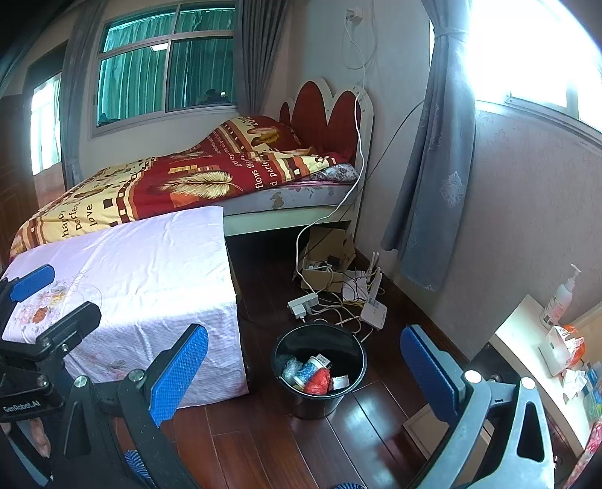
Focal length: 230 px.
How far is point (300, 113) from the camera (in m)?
1.57
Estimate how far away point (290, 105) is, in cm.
173.8
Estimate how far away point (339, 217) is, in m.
1.20
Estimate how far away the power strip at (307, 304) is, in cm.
102.3
